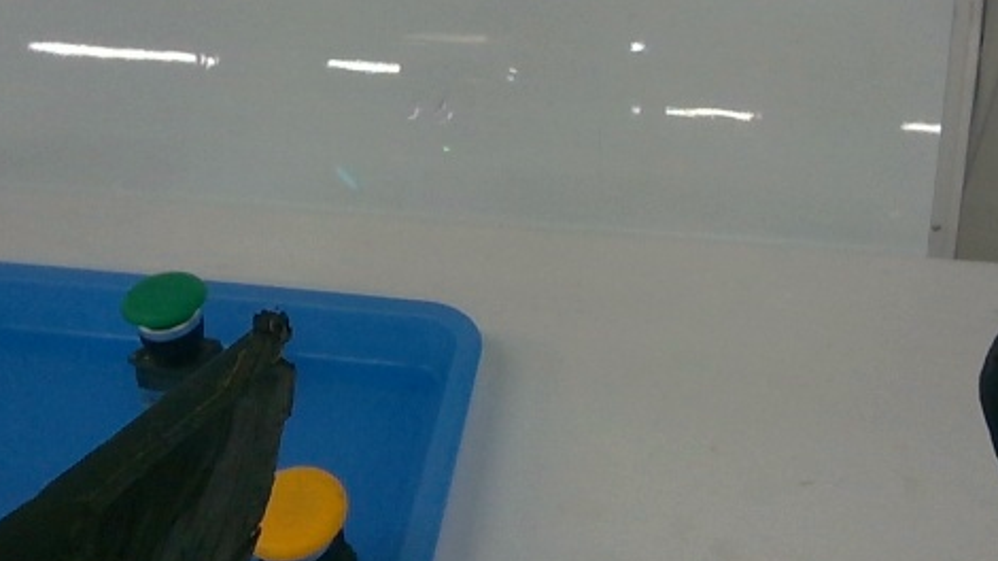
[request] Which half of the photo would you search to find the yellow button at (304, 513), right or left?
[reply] Left.
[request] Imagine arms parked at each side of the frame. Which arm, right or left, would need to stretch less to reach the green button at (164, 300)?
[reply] Left.
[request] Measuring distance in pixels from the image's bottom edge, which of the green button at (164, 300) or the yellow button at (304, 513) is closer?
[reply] The yellow button.
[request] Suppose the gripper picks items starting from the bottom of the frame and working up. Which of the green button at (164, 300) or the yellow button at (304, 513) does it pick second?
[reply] The green button.
